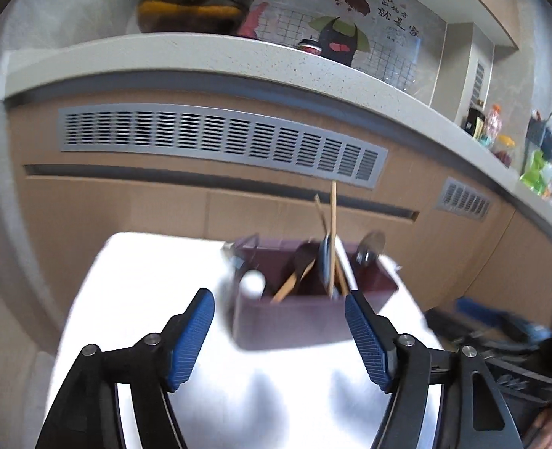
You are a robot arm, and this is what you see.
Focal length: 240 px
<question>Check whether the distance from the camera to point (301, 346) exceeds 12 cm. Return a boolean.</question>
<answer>True</answer>
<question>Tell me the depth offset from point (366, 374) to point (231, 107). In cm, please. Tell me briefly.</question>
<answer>Around 6.4 cm, I think.</answer>
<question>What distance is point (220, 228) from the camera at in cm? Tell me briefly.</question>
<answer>41.2 cm from the camera.</answer>
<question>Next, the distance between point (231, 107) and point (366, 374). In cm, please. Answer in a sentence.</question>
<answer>That's roughly 41.1 cm.</answer>
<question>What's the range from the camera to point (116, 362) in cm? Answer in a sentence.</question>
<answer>That's 6.3 cm.</answer>
